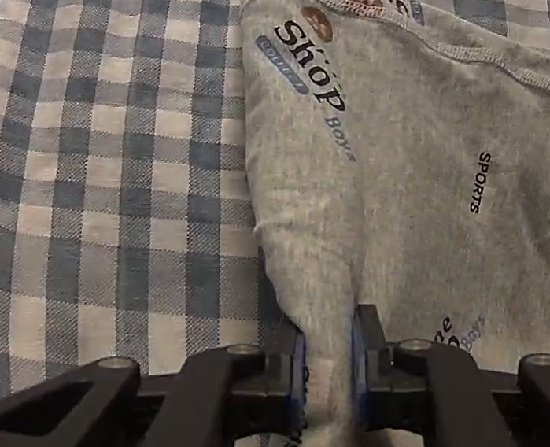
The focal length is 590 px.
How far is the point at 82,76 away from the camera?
0.842 feet

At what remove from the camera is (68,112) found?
253 millimetres

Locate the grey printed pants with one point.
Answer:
[446,170]

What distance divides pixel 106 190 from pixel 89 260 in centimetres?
3.2

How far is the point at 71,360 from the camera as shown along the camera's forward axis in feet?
0.77

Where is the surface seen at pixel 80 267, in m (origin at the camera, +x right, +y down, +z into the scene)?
(-0.084, 0.020, 0.243)

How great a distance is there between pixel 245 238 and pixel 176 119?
6.2cm

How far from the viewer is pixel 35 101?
252 mm

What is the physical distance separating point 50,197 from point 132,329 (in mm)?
67

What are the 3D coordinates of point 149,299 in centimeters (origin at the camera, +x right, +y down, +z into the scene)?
(-5.4, 3.3, 24.7)

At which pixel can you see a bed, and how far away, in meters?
(7, 29), 0.254 meters

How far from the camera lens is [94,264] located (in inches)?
9.64

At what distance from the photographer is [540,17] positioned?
30.6cm

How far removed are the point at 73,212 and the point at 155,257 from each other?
41mm

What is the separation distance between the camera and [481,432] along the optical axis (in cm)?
7.3

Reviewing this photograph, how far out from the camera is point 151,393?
9.4 centimetres
